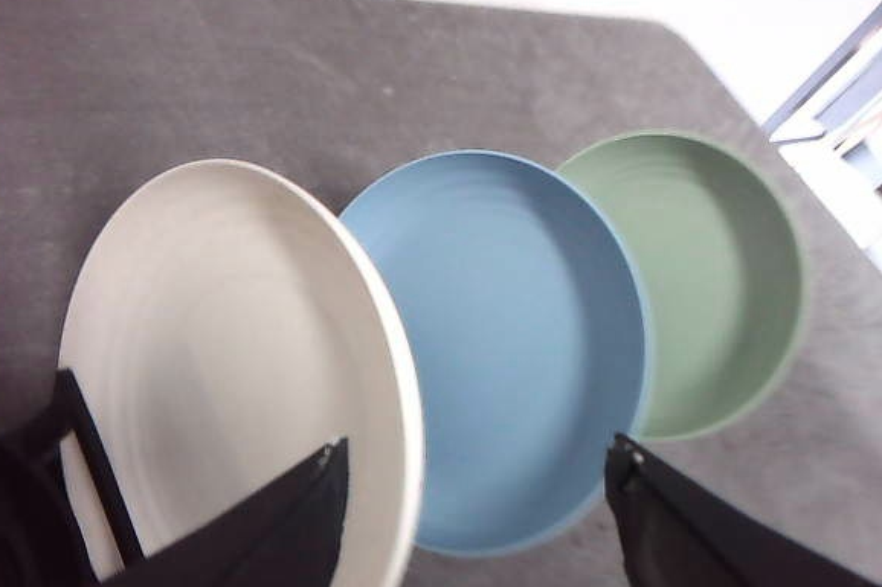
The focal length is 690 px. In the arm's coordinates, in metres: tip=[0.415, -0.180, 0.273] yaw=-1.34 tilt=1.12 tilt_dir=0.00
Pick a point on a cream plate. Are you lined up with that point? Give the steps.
Cream plate: pixel (226, 395)
Where the gripper would land, going straight down: below the picture
Error right in the picture ~ -0.045 m
Error up in the picture ~ 0.103 m
Picture right, in the arm's axes = (cos(yaw), sin(yaw)) = (cos(-1.34), sin(-1.34)) = (0.229, -0.973)
Picture up, in the arm's axes = (-sin(yaw), cos(yaw)) = (0.973, 0.229)
Move = error right * picture right + error up * picture up = -0.045 * (0.229, -0.973) + 0.103 * (0.973, 0.229) = (0.090, 0.067) m
Target = tip + move = (0.415, -0.180) + (0.090, 0.067) = (0.505, -0.113) m
Length of the move = sqrt(0.090**2 + 0.067**2) = 0.112 m
Lined up (within 0.02 m)? 0.112 >= 0.02, so no
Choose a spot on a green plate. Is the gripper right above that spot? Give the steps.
Green plate: pixel (698, 279)
Where the gripper would land, going straight down: below the picture
Error right in the picture ~ 0.217 m
Error up in the picture ~ 0.249 m
Picture right, in the arm's axes = (cos(yaw), sin(yaw)) = (cos(-1.34), sin(-1.34)) = (0.229, -0.973)
Picture up, in the arm's axes = (-sin(yaw), cos(yaw)) = (0.973, 0.229)
Move = error right * picture right + error up * picture up = 0.217 * (0.229, -0.973) + 0.249 * (0.973, 0.229) = (0.292, -0.154) m
Target = tip + move = (0.415, -0.180) + (0.292, -0.154) = (0.707, -0.334) m
Length of the move = sqrt(0.292**2 + (-0.154)**2) = 0.330 m
Lined up (within 0.02 m)? 0.330 >= 0.02, so no
